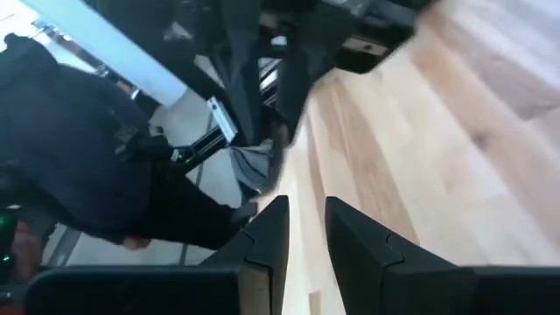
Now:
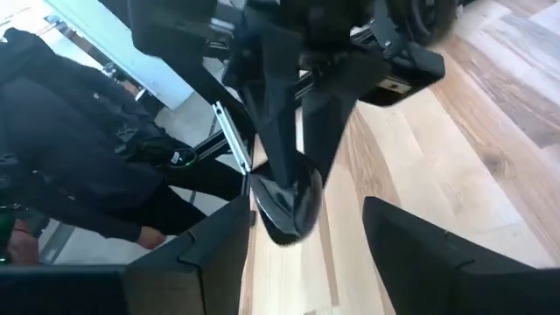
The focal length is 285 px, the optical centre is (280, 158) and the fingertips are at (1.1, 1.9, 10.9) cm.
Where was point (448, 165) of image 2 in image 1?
[439, 145]
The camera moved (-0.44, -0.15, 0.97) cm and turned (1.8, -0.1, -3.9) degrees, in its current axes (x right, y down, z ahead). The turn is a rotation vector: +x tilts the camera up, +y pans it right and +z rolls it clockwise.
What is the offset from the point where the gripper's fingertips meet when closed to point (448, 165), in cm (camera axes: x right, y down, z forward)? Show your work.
Same point in image 1: (439, 145)
Lens distortion: small
With the camera's turn undone = (439, 145) rotated by (-1.8, 0.1, 3.9) degrees = (440, 165)
Parallax in x = 440 - 448 = -8 px, too small to triangulate
Depth ≈ 30.5 cm
Right of the camera ≈ 18.2 cm
Down from the camera ≈ 0.7 cm
From the fingertips = (right, down, depth) - fingertips = (18.2, 0.7, 30.5) - (1.1, 1.9, 10.9) = (17.1, -1.2, 19.6) cm
Between the fingers? no
